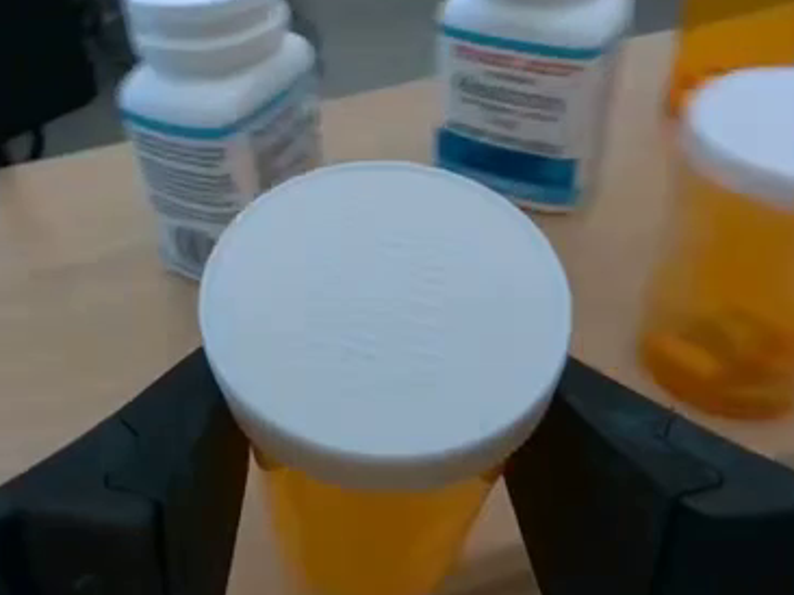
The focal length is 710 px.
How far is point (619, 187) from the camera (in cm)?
23.0
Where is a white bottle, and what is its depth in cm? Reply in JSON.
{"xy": [218, 103], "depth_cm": 16.8}
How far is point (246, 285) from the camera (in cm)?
8.5
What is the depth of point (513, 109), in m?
0.20
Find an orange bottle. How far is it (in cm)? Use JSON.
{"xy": [376, 413], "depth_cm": 7.4}
